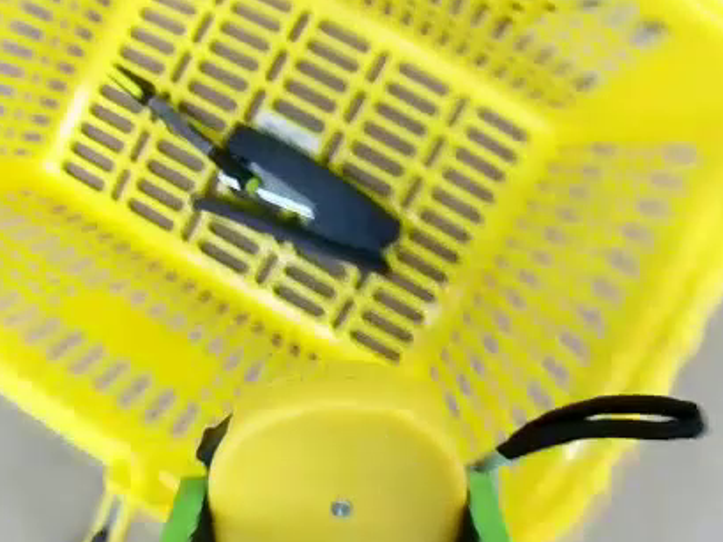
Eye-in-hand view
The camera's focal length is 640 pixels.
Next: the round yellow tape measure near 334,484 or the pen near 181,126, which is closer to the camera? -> The round yellow tape measure
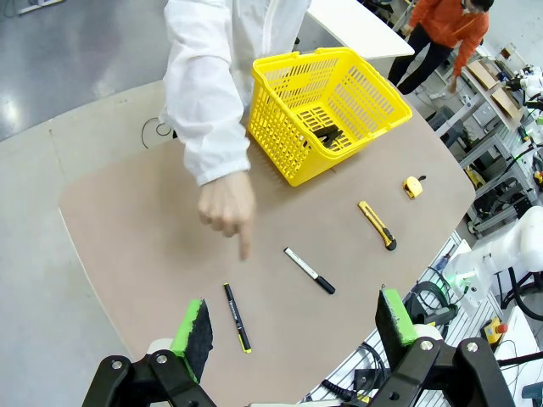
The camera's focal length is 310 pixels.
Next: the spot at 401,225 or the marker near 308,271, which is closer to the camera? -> The marker near 308,271
